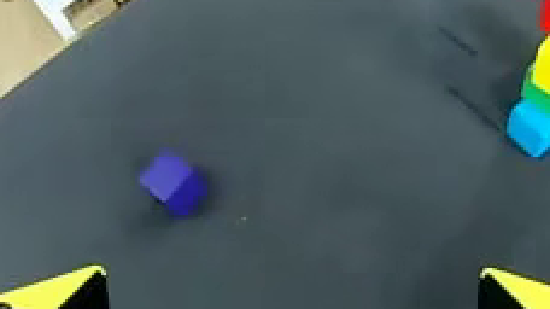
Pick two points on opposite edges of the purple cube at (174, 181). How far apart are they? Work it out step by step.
True size ≈ 4.5 cm
Edges: (152, 163), (201, 205)
Apparent size = √((201 - 152)² + (205 - 163)²) = 65 px
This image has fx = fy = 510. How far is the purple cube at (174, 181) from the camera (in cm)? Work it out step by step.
Depth = focal length × true size / apparent size = 510 × 4.5 / 65 = 35.3 cm
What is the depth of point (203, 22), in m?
0.45
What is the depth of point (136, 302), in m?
0.32
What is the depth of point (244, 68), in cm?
41.2
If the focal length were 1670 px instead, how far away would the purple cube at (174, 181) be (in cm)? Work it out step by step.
Depth = focal length × true size / apparent size = 1670 × 4.5 / 65 = 115.6 cm
